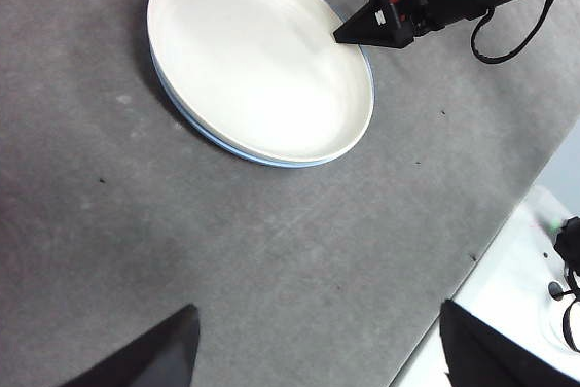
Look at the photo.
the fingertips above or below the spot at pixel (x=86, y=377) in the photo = above
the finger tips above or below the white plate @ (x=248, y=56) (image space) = below
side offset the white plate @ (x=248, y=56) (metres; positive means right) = -0.07
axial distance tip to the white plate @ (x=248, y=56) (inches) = 13
